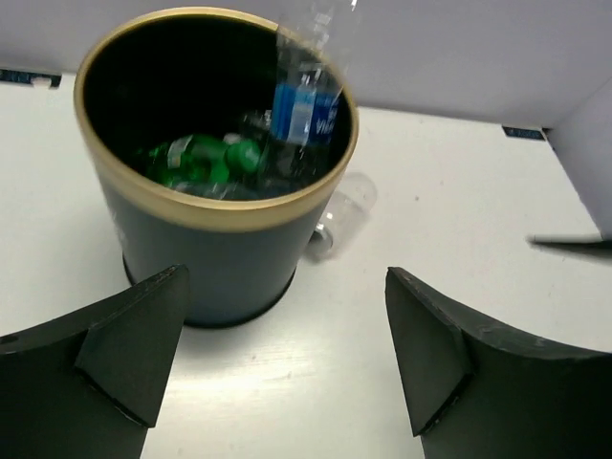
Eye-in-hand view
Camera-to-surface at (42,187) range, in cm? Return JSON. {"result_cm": 50.4}
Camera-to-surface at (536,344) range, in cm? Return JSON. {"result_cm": 7.3}
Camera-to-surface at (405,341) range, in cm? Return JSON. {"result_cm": 11.9}
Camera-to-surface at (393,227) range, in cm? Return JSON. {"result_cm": 61.2}
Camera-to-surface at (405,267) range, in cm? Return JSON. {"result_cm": 57.7}
